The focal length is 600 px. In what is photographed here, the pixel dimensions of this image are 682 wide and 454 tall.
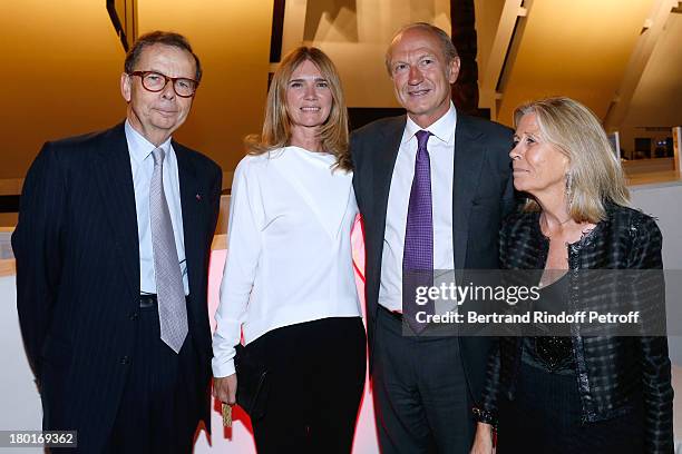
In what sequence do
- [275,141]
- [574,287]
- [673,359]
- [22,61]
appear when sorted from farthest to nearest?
[22,61]
[673,359]
[275,141]
[574,287]

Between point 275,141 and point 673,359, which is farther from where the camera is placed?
point 673,359

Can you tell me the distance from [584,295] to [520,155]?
46 centimetres

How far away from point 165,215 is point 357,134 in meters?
0.83

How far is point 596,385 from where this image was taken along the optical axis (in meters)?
1.67

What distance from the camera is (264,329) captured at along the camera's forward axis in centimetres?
200

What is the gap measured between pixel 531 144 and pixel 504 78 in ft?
35.8

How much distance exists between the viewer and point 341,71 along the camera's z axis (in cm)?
1112

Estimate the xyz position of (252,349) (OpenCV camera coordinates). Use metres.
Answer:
(-0.29, 0.41, 1.99)

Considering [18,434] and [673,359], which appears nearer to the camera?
[18,434]

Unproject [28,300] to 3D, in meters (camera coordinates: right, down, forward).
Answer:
(-0.91, 0.22, 1.76)

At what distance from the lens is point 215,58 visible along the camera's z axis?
9.28 m

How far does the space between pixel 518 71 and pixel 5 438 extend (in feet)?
37.6

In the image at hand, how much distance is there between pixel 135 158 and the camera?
74.4 inches

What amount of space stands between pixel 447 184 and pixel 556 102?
48 centimetres

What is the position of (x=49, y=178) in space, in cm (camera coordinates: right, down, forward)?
(-83, -14, 173)

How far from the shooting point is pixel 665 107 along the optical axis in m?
13.7

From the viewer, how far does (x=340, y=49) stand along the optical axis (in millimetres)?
11016

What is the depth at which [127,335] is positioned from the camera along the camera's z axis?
1.78 metres

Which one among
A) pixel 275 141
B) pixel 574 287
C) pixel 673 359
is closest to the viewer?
pixel 574 287

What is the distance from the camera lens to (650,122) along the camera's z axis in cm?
1370

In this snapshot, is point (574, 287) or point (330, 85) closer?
point (574, 287)

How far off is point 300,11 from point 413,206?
28.5 ft
